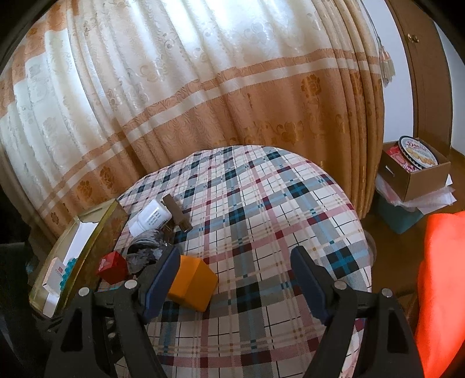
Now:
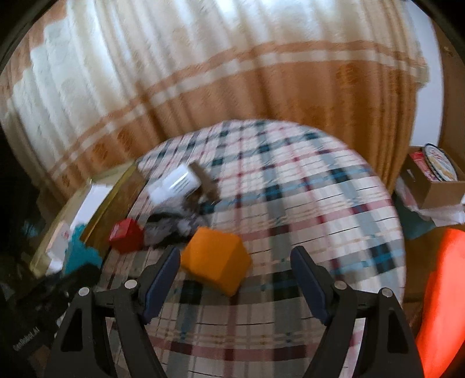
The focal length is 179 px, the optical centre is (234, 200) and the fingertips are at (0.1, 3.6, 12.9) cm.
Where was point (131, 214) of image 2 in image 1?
[117, 247]
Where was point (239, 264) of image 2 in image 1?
[208, 283]
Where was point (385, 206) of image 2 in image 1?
[345, 210]
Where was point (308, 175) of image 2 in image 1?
[269, 194]
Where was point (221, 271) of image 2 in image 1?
[194, 291]
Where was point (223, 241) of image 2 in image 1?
[195, 264]
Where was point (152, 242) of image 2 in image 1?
[134, 271]
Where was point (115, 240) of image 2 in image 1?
[103, 271]
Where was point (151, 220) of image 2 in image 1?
[131, 251]
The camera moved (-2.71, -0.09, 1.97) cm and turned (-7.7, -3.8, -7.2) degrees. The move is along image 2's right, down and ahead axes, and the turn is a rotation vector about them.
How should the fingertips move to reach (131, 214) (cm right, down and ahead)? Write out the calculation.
Same point in image 1: (117, 247)
Lens distortion: too large to triangulate
Depth ≈ 26.7 cm
Right of the camera ≈ -17.5 cm
Down from the camera ≈ 2.4 cm
Offset = (right, down, depth) − fingertips = (-17.5, 2.4, 26.7) − (0.1, 3.6, 12.9) = (-17.6, -1.2, 13.8) cm
If I closed now, would that point be between the fingertips? no
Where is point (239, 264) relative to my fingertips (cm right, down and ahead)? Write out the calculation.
Same point in image 1: (208, 283)
Lens distortion: too large to triangulate
Depth ≈ 12.8 cm
Right of the camera ≈ 0.3 cm
Down from the camera ≈ 4.8 cm
Offset = (right, down, depth) − fingertips = (0.3, 4.8, 12.8) − (0.1, 3.6, 12.9) = (0.2, 1.2, -0.1) cm
If I closed now, would that point be between the fingertips? maybe
